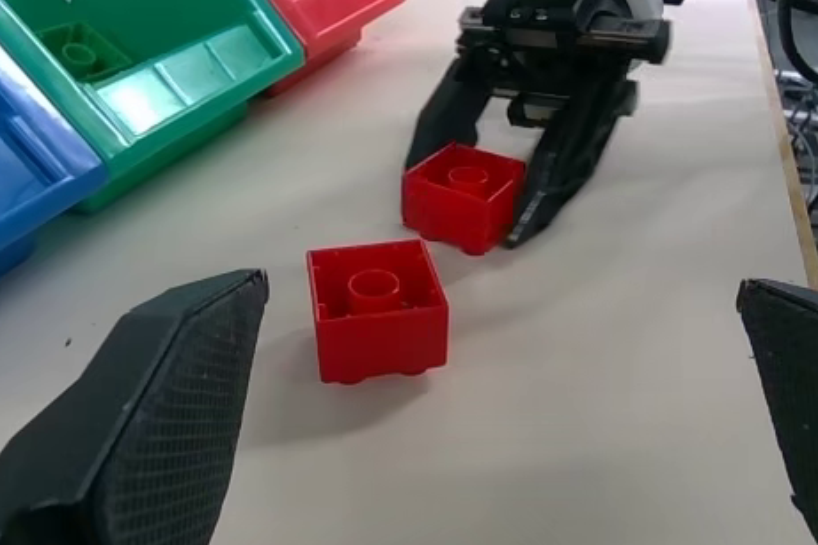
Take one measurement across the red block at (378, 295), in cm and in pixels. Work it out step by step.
Actual size ≈ 3.4 cm
Edges: (373, 245), (388, 374)
Size in the image = √((388 - 373)² + (374 - 245)²) = 130 px
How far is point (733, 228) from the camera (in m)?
0.24
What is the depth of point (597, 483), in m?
0.15
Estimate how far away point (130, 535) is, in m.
0.06
